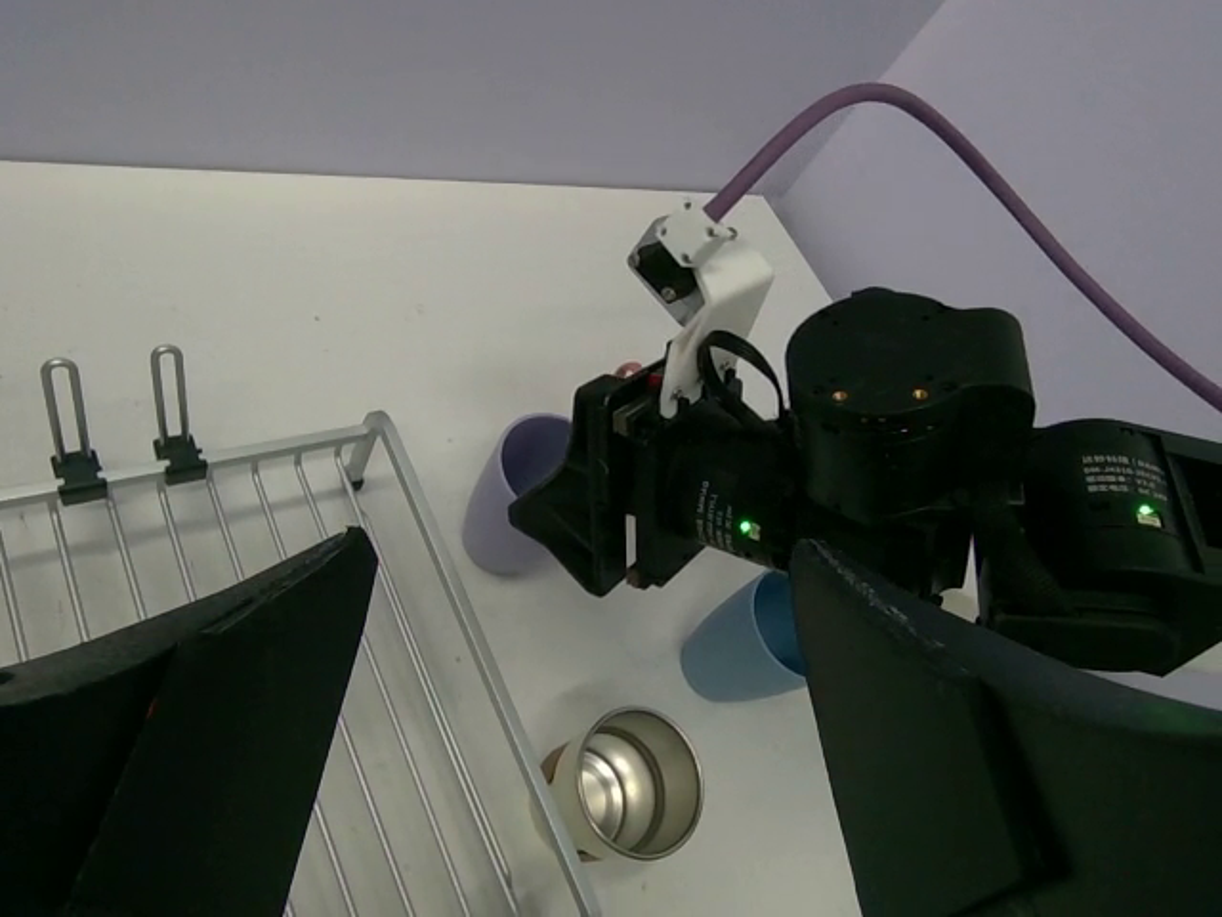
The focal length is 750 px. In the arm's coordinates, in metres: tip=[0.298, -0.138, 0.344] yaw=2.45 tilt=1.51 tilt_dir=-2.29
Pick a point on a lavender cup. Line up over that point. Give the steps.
Lavender cup: pixel (531, 444)
Spot straight below the gripper: (313, 823)
Offset right in the image ≈ 0.070 m
Offset up in the image ≈ 0.216 m
Image right, in the arm's axes = (cos(yaw), sin(yaw)) = (cos(2.45), sin(2.45)) = (-0.770, 0.638)
Image up, in the arm's axes = (-sin(yaw), cos(yaw)) = (-0.638, -0.770)
Move = offset right * image right + offset up * image up = 0.070 * (-0.770, 0.638) + 0.216 * (-0.638, -0.770) = (-0.192, -0.122) m
New position = tip + move = (0.298, -0.138) + (-0.192, -0.122) = (0.106, -0.260) m
Distance to move = sqrt((-0.192)^2 + (-0.122)^2) = 0.227 m
Lined up to begin with (within 0.02 m)? 0.227 >= 0.02, so no
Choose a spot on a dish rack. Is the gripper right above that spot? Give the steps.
Dish rack: pixel (434, 820)
Spot straight below the gripper: (313, 823)
Offset right in the image ≈ 0.063 m
Offset up in the image ≈ 0.008 m
Image right, in the arm's axes = (cos(yaw), sin(yaw)) = (cos(2.45), sin(2.45)) = (-0.770, 0.638)
Image up, in the arm's axes = (-sin(yaw), cos(yaw)) = (-0.638, -0.770)
Move = offset right * image right + offset up * image up = 0.063 * (-0.770, 0.638) + 0.008 * (-0.638, -0.770) = (-0.054, 0.034) m
New position = tip + move = (0.298, -0.138) + (-0.054, 0.034) = (0.244, -0.104) m
Distance to move = sqrt((-0.054)^2 + 0.034^2) = 0.064 m
Lined up (within 0.02 m)? 0.064 >= 0.02, so no
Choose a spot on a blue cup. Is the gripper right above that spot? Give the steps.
Blue cup: pixel (739, 658)
Spot straight below the gripper: (313, 823)
Offset right in the image ≈ 0.230 m
Offset up in the image ≈ 0.110 m
Image right, in the arm's axes = (cos(yaw), sin(yaw)) = (cos(2.45), sin(2.45)) = (-0.770, 0.638)
Image up, in the arm's axes = (-sin(yaw), cos(yaw)) = (-0.638, -0.770)
Move = offset right * image right + offset up * image up = 0.230 * (-0.770, 0.638) + 0.110 * (-0.638, -0.770) = (-0.247, 0.062) m
New position = tip + move = (0.298, -0.138) + (-0.247, 0.062) = (0.051, -0.076) m
Distance to move = sqrt((-0.247)^2 + 0.062^2) = 0.255 m
Lined up (within 0.02 m)? 0.255 >= 0.02, so no
